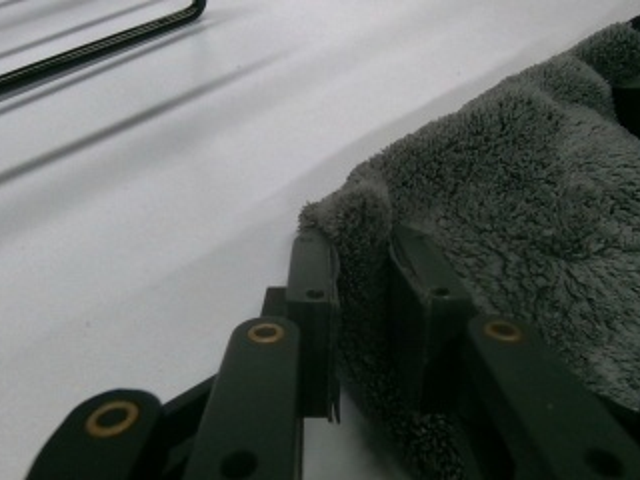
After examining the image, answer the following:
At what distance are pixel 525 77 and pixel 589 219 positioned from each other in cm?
4.8

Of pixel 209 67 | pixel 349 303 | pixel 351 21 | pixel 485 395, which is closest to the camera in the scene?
pixel 485 395

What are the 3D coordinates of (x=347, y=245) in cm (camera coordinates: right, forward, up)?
(0.6, 9.3, -0.1)

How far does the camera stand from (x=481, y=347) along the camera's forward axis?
0.211ft

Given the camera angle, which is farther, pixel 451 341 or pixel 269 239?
pixel 269 239

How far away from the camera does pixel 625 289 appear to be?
9.5 centimetres

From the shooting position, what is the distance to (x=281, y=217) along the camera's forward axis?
4.84 inches

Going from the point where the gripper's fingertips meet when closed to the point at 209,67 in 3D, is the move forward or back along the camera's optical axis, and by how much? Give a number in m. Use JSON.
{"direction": "forward", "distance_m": 0.026}

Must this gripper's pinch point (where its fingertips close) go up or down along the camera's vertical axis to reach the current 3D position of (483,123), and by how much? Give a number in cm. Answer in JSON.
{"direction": "up", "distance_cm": 3.7}

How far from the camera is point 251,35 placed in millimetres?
149

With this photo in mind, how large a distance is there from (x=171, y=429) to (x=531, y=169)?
9.8cm

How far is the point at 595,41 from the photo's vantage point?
12.9 centimetres

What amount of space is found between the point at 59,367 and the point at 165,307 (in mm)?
26

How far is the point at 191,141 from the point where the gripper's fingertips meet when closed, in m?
0.061

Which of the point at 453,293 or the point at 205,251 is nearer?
the point at 453,293

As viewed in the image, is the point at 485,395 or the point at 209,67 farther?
the point at 209,67

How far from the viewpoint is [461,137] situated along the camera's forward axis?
105 millimetres

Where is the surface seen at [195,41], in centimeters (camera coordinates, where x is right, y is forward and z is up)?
(-4.2, 14.3, 6.6)

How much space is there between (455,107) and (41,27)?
0.451 ft

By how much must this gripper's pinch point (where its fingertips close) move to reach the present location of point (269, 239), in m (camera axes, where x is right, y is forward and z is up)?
(-0.022, 0.006, 0.008)

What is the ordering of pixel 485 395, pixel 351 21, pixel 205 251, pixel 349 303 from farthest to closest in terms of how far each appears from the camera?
pixel 351 21 → pixel 205 251 → pixel 349 303 → pixel 485 395

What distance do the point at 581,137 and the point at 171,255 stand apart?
11.3 cm

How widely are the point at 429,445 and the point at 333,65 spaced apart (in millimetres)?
122

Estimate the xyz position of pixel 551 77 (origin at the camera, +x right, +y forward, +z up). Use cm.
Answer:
(6.5, 12.3, 4.6)

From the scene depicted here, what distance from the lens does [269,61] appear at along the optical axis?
0.146 metres

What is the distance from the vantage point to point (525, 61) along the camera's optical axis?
6.73 inches

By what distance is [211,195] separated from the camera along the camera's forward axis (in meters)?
0.121
